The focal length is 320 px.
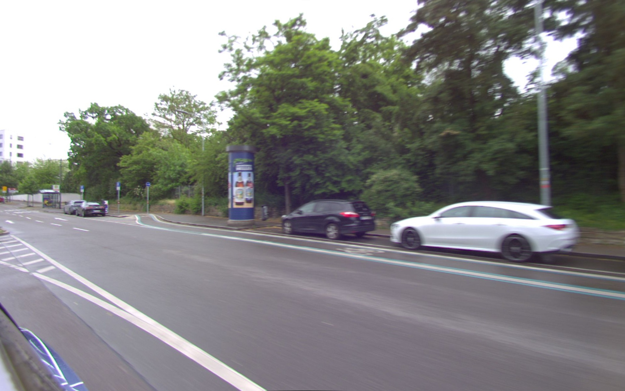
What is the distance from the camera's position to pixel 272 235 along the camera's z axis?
13891 millimetres

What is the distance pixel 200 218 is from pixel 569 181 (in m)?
22.5

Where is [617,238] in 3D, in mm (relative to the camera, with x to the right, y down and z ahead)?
(9200, 1288, 9661)

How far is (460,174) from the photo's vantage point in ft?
49.9

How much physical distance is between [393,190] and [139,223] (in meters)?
18.2

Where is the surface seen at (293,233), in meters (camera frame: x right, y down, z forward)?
(-0.60, 1.62, 13.81)

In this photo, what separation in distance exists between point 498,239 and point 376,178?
8073 mm

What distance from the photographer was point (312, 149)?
18113 millimetres

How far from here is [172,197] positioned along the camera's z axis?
1393 inches

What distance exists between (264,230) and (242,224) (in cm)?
135

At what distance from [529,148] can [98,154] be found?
175 feet

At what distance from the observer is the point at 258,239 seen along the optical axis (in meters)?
12.6

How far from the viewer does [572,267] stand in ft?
23.2

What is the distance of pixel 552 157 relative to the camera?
12.7m

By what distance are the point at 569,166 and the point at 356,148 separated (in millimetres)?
10450

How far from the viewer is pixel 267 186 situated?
21.8 m

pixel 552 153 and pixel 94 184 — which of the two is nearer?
pixel 552 153

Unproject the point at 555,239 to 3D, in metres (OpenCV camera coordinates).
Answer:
(5.54, 0.97, 7.26)

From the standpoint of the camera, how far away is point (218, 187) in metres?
27.8

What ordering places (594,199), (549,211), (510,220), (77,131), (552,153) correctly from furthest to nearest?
(77,131) → (552,153) → (594,199) → (510,220) → (549,211)

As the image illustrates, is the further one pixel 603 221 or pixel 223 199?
pixel 223 199

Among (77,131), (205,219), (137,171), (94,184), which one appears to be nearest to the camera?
(205,219)

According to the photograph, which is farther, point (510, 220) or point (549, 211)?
point (510, 220)
